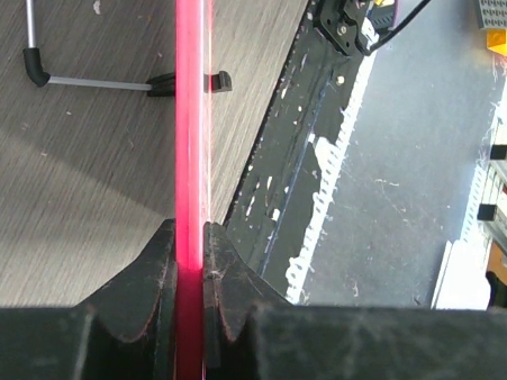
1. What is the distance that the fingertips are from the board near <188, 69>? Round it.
6 cm
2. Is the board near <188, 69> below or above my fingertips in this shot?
above
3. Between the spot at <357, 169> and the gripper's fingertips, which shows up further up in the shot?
the spot at <357, 169>
